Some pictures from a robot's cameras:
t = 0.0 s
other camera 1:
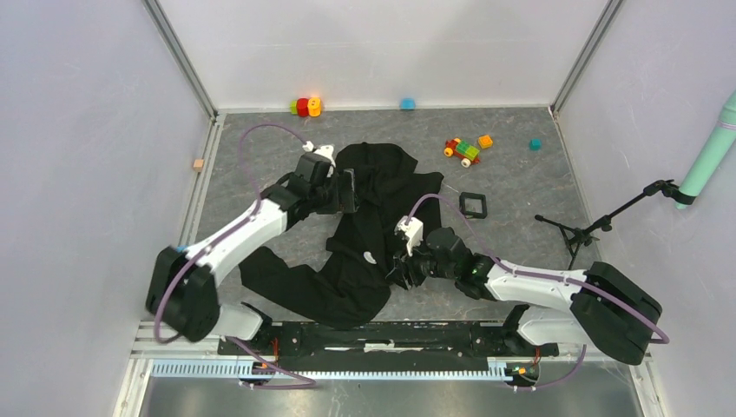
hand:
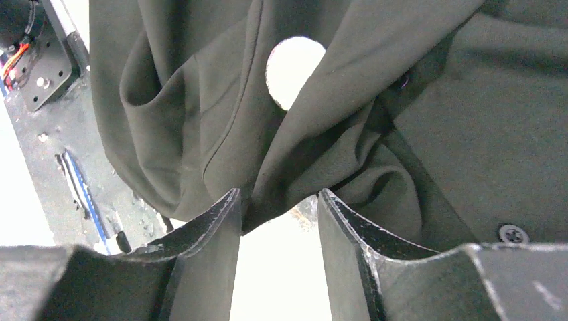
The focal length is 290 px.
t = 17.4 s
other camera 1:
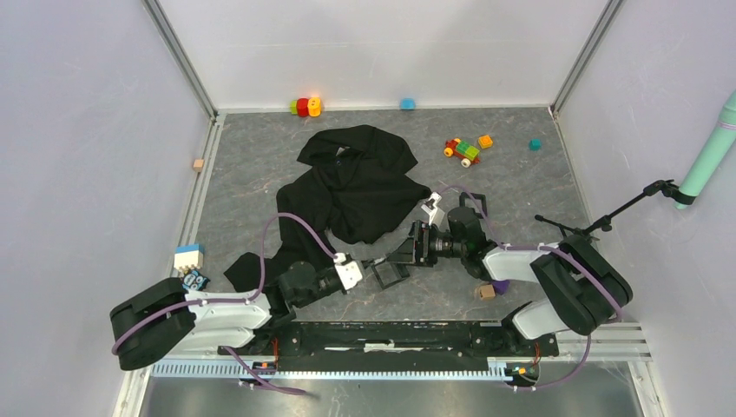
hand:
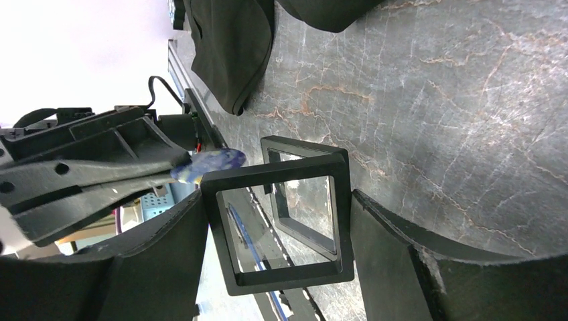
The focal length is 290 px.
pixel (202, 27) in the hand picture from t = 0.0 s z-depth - 229 millimeters
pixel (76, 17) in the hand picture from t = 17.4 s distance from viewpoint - 559 millimeters
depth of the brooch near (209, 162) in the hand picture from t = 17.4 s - 164 millimeters
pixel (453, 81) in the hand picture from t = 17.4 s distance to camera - 126 millimeters
